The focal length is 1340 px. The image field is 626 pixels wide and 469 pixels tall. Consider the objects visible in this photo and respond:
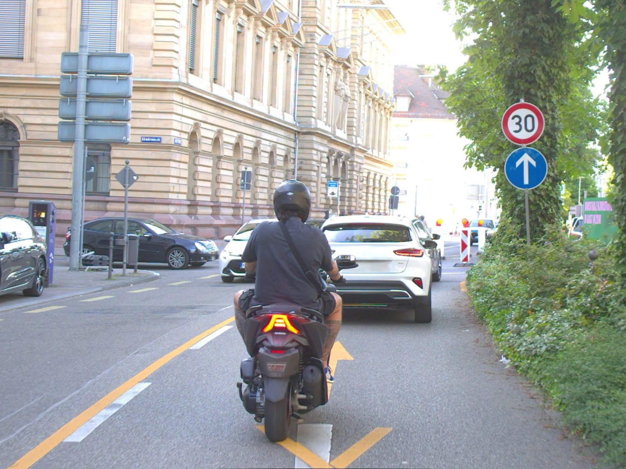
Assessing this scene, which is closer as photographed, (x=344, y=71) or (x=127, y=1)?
(x=127, y=1)

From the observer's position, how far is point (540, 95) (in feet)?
66.3

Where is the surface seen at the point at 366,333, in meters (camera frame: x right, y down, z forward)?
(0.67, 1.23, 16.77)

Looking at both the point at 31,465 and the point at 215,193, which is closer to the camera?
the point at 31,465

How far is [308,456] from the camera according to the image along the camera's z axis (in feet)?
27.6

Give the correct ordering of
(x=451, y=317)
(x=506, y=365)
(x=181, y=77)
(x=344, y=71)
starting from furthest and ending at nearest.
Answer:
(x=344, y=71), (x=181, y=77), (x=451, y=317), (x=506, y=365)

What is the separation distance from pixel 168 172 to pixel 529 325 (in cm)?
3305

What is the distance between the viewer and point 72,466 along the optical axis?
26.3 feet

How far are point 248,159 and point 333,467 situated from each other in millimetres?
48637

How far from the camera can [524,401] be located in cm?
1106

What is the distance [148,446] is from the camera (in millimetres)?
8800

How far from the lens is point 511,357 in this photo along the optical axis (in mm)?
14173

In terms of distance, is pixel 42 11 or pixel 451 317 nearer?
pixel 451 317

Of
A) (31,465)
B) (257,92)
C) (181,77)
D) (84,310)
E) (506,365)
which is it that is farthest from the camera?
(257,92)

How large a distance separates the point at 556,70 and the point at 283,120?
41120mm

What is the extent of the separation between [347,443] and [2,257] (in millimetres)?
13390

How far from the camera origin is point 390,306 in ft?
58.5

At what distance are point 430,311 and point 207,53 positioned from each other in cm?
3253

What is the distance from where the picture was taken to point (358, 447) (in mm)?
8710

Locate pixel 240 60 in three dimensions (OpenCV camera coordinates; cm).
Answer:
(-290, -694, 5379)

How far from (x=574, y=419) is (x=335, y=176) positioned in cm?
6116

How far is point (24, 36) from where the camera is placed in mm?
46925

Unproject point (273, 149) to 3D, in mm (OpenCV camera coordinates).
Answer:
(-1760, -3762, 59844)
